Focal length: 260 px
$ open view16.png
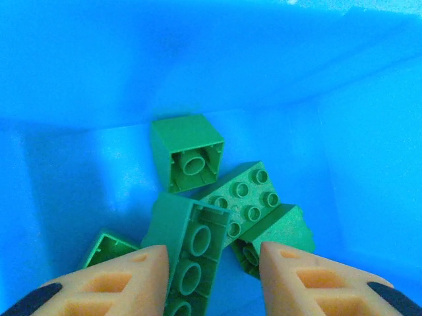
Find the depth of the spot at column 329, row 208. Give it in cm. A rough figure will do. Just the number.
21
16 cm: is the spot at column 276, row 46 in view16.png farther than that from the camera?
No
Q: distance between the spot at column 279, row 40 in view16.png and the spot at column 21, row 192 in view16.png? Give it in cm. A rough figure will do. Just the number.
12
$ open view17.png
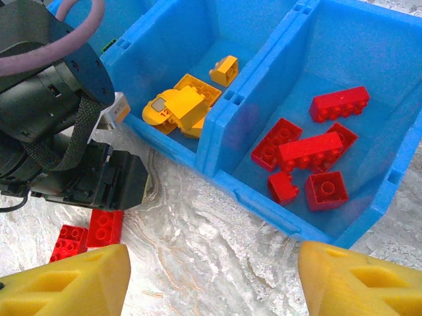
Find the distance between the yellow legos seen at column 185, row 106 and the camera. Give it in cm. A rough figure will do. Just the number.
30
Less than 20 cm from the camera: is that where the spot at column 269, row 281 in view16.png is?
Yes
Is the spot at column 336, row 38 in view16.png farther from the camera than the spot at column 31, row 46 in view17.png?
No
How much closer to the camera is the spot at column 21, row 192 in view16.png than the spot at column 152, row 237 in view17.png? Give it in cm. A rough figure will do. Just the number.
20
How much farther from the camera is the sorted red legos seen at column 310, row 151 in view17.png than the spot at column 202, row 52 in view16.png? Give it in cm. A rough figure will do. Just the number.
19
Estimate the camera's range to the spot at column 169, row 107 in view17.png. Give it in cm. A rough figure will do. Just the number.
31
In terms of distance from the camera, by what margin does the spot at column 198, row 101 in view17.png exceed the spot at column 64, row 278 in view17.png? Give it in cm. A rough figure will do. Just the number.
23
